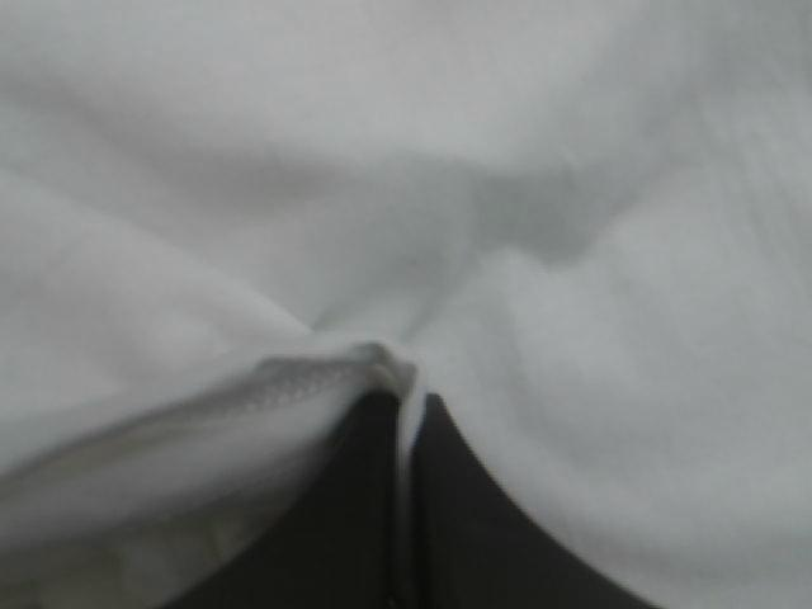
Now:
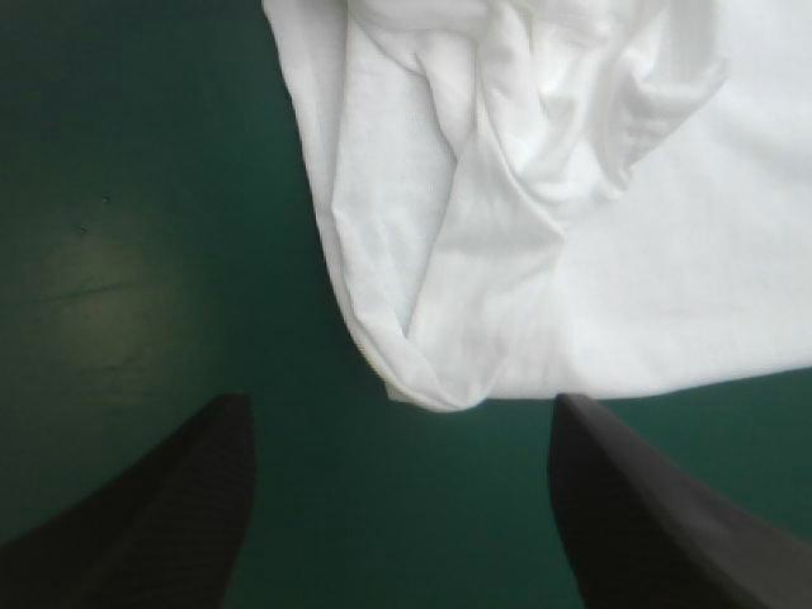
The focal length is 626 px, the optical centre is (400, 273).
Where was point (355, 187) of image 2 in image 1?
out of view
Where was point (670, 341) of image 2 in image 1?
out of view
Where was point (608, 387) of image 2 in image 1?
out of view
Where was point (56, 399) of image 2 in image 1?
out of view
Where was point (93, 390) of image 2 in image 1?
out of view
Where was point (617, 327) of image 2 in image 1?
out of view
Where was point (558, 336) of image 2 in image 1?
out of view
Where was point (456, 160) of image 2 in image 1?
out of view
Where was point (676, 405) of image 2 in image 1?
out of view
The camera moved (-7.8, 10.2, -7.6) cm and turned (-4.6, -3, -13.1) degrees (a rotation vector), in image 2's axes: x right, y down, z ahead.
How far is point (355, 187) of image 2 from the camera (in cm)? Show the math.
In image 1: out of view, so can't triangulate
Estimated depth ≈ 21.4 cm
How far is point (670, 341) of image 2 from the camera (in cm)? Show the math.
In image 1: out of view, so can't triangulate
Estimated depth ≈ 22.7 cm
